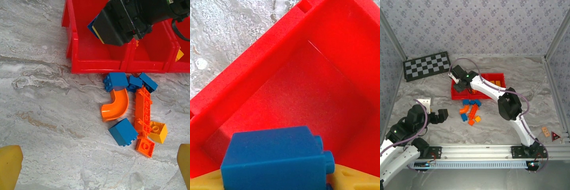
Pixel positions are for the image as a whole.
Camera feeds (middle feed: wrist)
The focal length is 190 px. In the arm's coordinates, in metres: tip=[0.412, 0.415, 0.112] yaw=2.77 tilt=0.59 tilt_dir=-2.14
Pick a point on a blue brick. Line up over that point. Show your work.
Blue brick: at (274, 173)
Going straight down, the gripper lands at: (282, 175)
Error right in the picture: about -0.005 m
Error up in the picture: about 0.005 m
Picture right, in the arm's axes = (cos(yaw), sin(yaw)) = (cos(2.77), sin(2.77)) = (-0.932, 0.363)
Picture up, in the arm's axes = (-sin(yaw), cos(yaw)) = (-0.363, -0.932)
Move = error right * picture right + error up * picture up = -0.005 * (-0.932, 0.363) + 0.005 * (-0.363, -0.932) = (0.003, -0.006) m
Goal = tip + move = (0.412, 0.415) + (0.003, -0.006) = (0.415, 0.409) m
Length of the move = sqrt(0.003^2 + (-0.006)^2) = 0.007 m
Lined up to begin with (within 0.02 m)? 0.007 < 0.02, so yes
